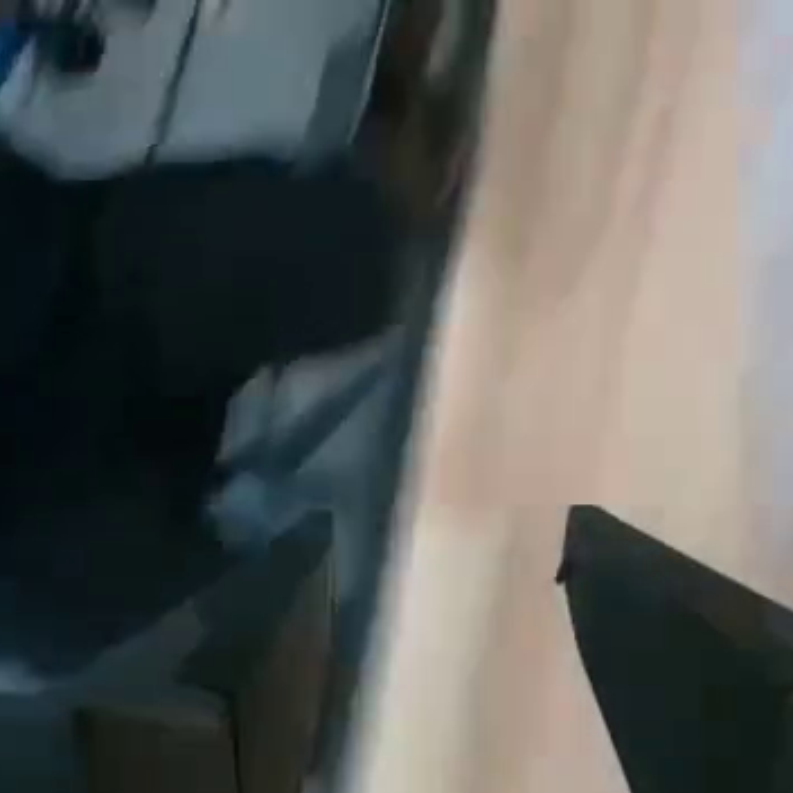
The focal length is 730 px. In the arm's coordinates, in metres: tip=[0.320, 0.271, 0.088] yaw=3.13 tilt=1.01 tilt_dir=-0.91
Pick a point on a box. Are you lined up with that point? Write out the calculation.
Box: at (174, 731)
Spot straight below the gripper: (695, 587)
Error right in the picture ≈ 0.026 m (as if seen from straight overhead; perspective puts the point's pixel left of the landing spot)
Error up in the picture ≈ -0.025 m
Picture right, in the arm's axes = (cos(yaw), sin(yaw)) = (cos(3.13), sin(3.13)) = (-1.000, 0.012)
Picture up, in the arm's axes = (-sin(yaw), cos(yaw)) = (-0.012, -1.000)
Move = error right × picture right + error up × picture up = 0.026 × (-1.000, 0.012) + (-0.025) × (-0.012, -1.000) = (-0.026, 0.025) m
New position = tip + move = (0.320, 0.271) + (-0.026, 0.025) = (0.294, 0.296) m
Distance to move = √((-0.026)² + 0.025²) = 0.036 m
Lined up (within 0.02 m)? 0.036 ≥ 0.02, so no
